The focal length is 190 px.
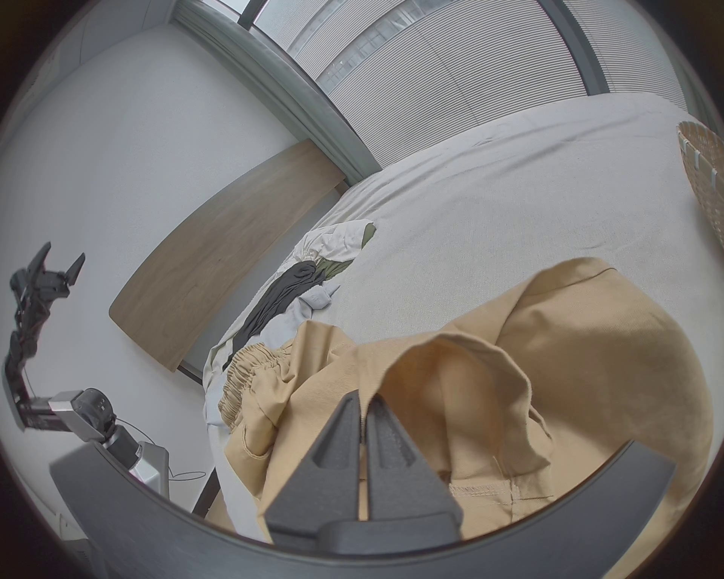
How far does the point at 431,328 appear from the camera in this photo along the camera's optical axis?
0.632 feet

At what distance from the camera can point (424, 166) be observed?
586 millimetres

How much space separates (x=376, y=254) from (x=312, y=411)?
1.011 ft

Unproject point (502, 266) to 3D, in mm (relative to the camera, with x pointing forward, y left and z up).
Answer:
(178, -149, 26)

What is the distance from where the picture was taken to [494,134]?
44.4cm

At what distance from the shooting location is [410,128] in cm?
92.0

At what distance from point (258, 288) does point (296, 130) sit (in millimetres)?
1099

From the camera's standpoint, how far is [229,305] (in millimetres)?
806

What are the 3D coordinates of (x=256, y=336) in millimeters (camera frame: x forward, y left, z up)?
(417, 243, -106)

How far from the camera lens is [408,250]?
1.031ft

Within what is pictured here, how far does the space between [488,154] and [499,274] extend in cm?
40.2

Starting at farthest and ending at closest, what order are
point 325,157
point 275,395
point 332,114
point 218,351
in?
point 325,157 > point 332,114 > point 218,351 > point 275,395

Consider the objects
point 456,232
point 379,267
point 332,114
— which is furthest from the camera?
point 332,114

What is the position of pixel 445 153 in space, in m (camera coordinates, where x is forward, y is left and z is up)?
(0.581, -0.302, 0.493)

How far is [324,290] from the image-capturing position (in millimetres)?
373

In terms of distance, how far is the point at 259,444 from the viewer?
4.32 inches

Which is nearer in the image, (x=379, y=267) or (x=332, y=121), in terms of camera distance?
(x=379, y=267)

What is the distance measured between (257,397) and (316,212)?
120.9 centimetres

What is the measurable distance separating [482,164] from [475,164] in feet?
0.069

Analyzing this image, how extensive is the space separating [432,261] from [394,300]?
7.5cm

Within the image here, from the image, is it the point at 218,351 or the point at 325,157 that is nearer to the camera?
the point at 218,351

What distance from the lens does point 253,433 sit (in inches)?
4.32

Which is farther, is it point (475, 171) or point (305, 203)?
point (305, 203)
